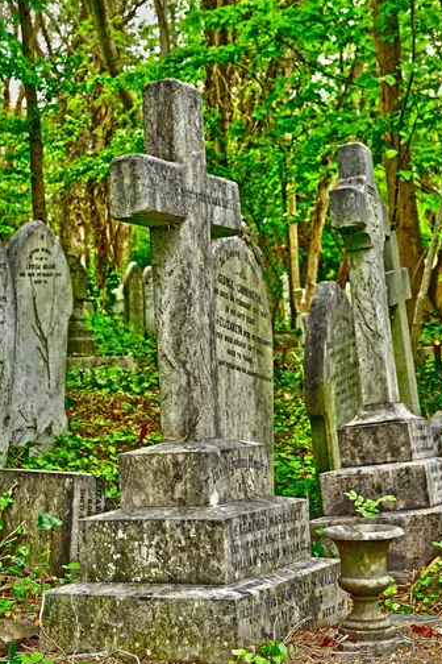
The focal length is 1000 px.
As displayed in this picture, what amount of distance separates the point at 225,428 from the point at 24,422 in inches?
171

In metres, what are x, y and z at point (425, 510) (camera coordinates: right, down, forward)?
(1.29, 1.12, 6.33)

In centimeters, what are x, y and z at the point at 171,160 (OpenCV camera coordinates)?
(-24, -83, 487)

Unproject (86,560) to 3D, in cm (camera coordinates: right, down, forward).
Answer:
(-59, 99, 438)

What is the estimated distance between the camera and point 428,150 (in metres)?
12.6

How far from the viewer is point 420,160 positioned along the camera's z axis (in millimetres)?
12441

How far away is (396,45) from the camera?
1139 centimetres

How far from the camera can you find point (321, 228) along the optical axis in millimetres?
21807

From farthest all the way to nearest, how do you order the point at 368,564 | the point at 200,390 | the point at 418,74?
the point at 418,74 → the point at 200,390 → the point at 368,564

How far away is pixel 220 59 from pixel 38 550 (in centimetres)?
758

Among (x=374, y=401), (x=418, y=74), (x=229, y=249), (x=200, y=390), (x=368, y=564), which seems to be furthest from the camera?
(x=418, y=74)

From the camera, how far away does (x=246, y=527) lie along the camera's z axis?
4225 millimetres

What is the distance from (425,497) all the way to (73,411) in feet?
18.6

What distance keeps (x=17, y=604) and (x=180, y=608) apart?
1471 millimetres

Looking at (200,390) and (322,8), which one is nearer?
(200,390)

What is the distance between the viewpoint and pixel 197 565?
4.08 meters

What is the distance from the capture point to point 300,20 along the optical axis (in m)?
10.8

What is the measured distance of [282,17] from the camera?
10.8 meters

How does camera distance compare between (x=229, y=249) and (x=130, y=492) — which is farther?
(x=229, y=249)

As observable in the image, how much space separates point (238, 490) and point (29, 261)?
19.5 ft

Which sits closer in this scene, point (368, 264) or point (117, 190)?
point (117, 190)

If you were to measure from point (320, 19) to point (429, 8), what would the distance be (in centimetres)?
165

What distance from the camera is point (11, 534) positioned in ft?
17.7
